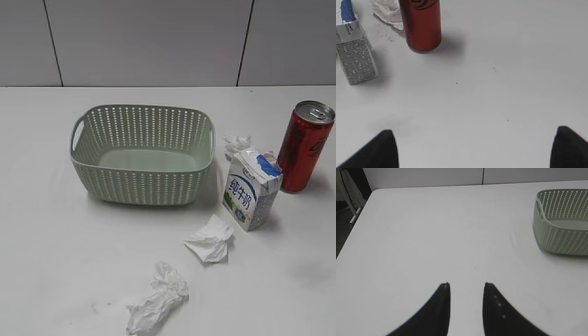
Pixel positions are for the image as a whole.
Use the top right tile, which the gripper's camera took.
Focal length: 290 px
Query: I need the approach-axis distance from the fingertips to the cola at (417, 3).
A. 27.9 inches
B. 61.1 inches
C. 5.8 inches
D. 12.7 inches
Result: D. 12.7 inches
Query: How far does the cola at (417, 3) sit to either side of the jaws?
A. left: 3.0 inches
B. right: 3.0 inches
Result: A. left: 3.0 inches
Query: In the wrist cam view, is the cola at (417, 3) up or down from where the gripper points, and by how much (inches)?
Result: up: 0.6 inches
